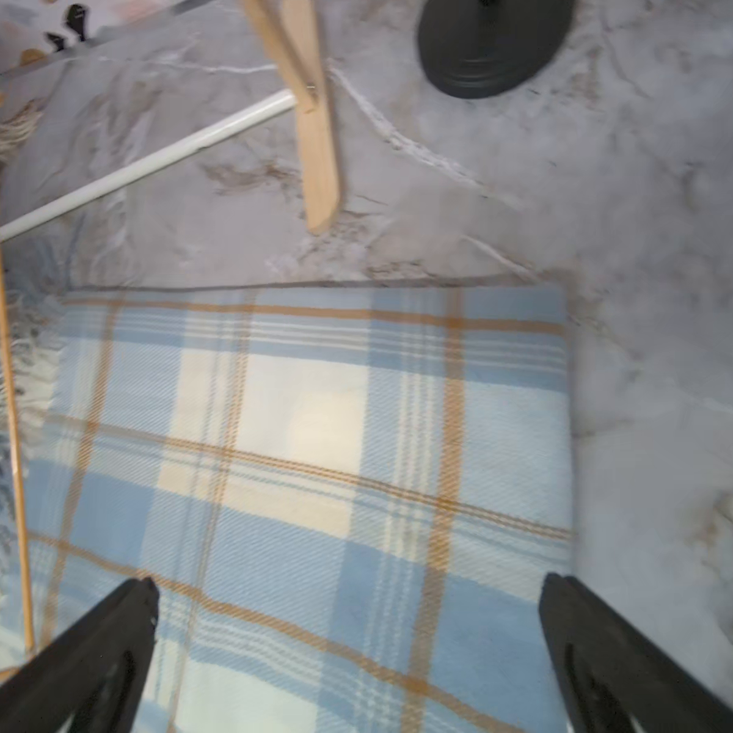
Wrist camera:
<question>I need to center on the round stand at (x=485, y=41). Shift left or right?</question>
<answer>right</answer>
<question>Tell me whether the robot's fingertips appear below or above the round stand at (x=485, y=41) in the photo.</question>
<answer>below</answer>
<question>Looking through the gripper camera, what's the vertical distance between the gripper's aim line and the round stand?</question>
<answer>up: 15 centimetres</answer>
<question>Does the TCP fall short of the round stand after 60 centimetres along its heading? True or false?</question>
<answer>false</answer>
